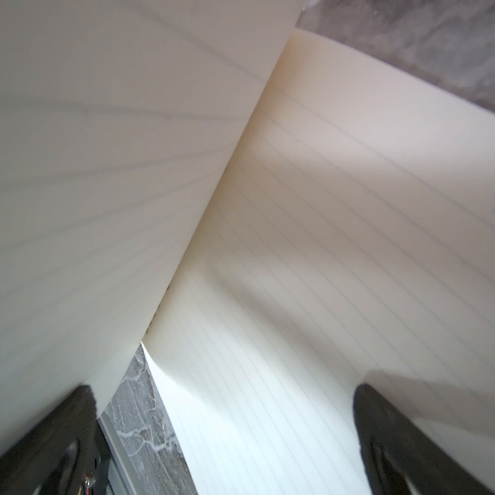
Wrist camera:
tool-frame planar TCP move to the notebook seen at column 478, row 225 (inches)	2.7 to the right / 2.3 up
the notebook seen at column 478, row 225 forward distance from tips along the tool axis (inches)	0.3
